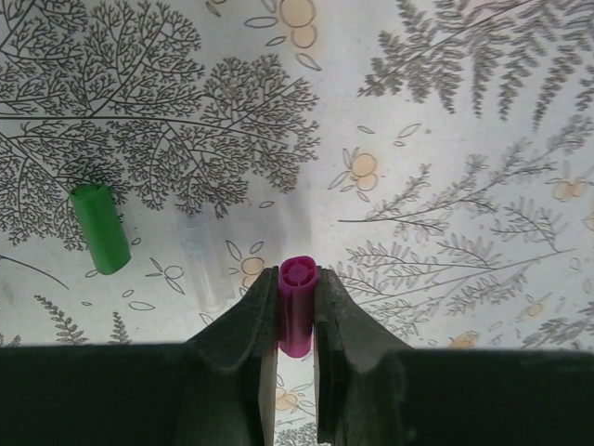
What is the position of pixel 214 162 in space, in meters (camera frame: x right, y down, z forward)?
(-0.029, -0.022, 0.143)

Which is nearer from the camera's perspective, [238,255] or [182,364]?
[182,364]

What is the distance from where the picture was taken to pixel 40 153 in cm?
12.9

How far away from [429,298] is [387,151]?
0.086 m

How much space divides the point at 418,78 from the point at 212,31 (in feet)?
0.243

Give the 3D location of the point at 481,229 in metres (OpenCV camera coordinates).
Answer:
(0.088, 0.003, 0.187)

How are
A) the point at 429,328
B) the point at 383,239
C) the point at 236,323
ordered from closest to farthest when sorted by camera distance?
the point at 236,323 → the point at 383,239 → the point at 429,328

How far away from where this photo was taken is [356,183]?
160 millimetres

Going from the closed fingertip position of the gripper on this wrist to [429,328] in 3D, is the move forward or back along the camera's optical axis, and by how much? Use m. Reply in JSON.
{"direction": "forward", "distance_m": 0.062}

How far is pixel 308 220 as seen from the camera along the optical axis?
0.534ft

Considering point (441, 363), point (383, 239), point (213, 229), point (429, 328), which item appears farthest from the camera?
point (429, 328)

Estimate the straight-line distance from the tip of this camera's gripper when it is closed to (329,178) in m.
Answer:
0.040

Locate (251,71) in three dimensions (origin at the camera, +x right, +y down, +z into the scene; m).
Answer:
(-0.015, -0.050, 0.131)

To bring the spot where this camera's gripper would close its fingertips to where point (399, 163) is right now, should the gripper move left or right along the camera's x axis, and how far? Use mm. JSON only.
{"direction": "right", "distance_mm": 40}

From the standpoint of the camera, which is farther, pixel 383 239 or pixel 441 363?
pixel 383 239

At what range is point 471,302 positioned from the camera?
20.9cm

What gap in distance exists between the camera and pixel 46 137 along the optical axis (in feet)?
0.417

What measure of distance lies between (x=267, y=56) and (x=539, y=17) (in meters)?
0.102

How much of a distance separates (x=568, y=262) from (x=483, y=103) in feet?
0.382

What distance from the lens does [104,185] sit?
135 mm

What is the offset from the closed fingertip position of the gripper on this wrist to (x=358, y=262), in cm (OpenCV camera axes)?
(2.6, -0.3, 3.0)

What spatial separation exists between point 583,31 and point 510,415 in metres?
0.177

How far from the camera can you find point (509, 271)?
0.673 feet

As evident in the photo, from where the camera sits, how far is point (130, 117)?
0.130 m

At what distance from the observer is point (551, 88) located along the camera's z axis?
0.523ft

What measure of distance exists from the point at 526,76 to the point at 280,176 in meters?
0.105

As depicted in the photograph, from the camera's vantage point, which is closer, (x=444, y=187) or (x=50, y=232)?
(x=50, y=232)
